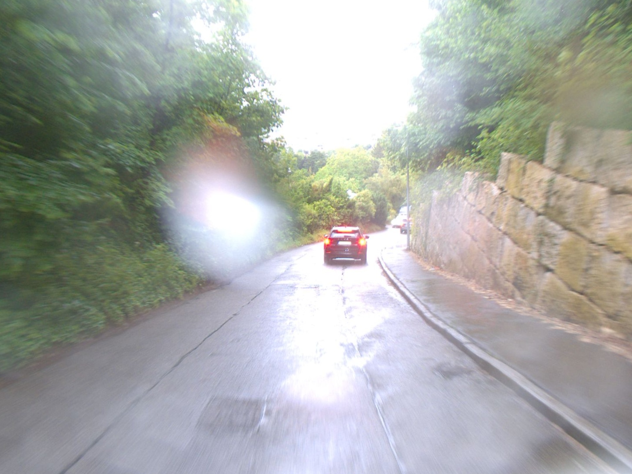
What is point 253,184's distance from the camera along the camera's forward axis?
84.7 ft

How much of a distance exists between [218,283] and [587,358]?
13.0 m

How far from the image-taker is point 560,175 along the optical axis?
10791 mm

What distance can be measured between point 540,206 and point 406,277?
23.0ft

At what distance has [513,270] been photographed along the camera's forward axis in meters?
13.0

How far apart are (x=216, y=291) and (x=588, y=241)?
30.8 feet

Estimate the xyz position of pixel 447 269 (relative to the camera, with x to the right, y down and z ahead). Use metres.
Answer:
(3.88, 0.91, 20.73)

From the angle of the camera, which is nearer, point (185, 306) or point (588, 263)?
point (588, 263)

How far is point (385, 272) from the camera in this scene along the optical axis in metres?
23.8

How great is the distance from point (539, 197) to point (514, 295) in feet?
6.37

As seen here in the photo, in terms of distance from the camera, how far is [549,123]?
38.9 feet

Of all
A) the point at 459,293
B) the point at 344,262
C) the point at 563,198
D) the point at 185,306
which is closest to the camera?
the point at 563,198

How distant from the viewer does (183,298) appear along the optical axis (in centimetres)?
1458

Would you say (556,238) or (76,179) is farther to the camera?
(556,238)

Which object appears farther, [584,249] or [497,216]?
[497,216]

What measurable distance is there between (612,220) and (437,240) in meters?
15.5

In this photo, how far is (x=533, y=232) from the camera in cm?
1209

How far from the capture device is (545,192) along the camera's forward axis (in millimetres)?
11576

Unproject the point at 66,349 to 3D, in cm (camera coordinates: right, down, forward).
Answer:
(-294, 127, 841)

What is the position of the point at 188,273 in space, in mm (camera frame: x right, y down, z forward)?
(-2772, 741, 15372)

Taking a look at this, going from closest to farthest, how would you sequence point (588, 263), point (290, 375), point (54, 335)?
point (290, 375) < point (54, 335) < point (588, 263)

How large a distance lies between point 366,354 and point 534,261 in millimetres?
4253

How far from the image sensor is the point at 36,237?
7759 millimetres
